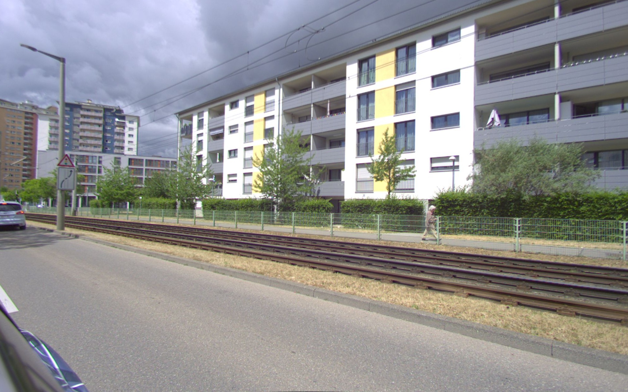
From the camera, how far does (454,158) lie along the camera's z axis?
21.1 m

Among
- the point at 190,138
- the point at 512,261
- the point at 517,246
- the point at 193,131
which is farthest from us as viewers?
the point at 190,138

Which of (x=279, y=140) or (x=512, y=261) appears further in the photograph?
(x=279, y=140)

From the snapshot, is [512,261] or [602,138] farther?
[602,138]

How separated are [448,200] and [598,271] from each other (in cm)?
904

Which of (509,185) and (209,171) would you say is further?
(209,171)

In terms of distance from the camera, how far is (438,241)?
12.7 metres

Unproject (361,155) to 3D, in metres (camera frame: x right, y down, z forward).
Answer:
(4.12, -3.08, 25.84)

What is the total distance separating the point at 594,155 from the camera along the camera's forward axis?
1829cm

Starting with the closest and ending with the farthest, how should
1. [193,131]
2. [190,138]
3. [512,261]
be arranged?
[512,261]
[193,131]
[190,138]

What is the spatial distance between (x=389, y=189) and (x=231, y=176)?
2231 centimetres

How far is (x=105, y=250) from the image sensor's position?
394 inches

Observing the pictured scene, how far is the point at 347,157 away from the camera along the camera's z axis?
26433mm

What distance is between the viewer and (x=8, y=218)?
17.6 meters

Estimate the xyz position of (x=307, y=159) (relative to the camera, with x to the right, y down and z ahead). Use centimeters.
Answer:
(-12, -270, 2577)

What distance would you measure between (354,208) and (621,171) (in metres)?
13.3

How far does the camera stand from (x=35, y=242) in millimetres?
11997

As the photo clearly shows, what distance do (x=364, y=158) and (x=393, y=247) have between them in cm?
1444

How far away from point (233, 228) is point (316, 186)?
291 inches

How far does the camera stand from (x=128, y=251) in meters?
9.72

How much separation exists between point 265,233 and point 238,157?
20.3 m

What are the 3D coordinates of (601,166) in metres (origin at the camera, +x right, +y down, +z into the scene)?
(14.63, -1.38, 16.29)

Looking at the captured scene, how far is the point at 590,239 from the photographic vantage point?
13.4m
